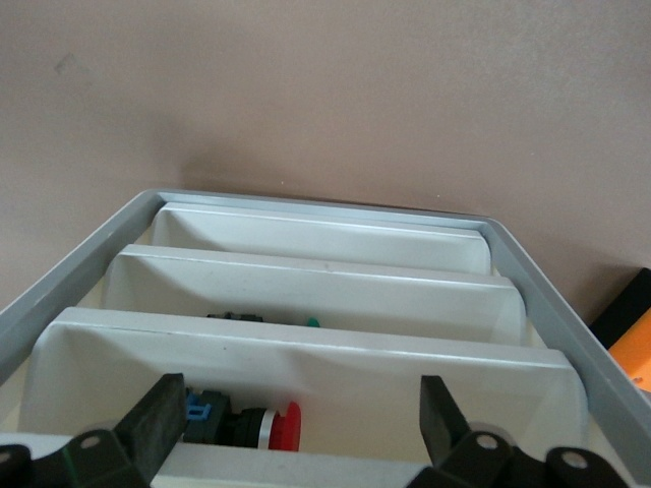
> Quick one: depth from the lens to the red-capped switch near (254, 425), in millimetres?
Maybe 197 millimetres.
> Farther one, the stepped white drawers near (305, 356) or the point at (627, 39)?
I think the point at (627, 39).
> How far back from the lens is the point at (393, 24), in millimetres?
259 millimetres or so.
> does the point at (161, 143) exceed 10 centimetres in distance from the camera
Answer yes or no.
Yes
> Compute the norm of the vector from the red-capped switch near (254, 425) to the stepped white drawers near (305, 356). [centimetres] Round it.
My estimate is 5 centimetres.
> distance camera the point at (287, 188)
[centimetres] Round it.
It's about 32 centimetres away.
